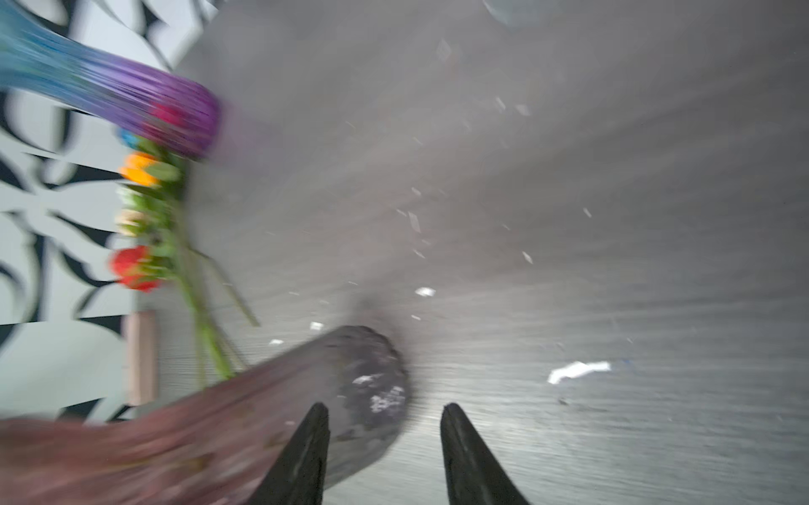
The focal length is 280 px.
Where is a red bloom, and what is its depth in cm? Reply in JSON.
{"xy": [124, 265], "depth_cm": 51.0}
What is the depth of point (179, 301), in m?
0.53
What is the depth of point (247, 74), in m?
0.42
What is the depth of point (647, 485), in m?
0.15
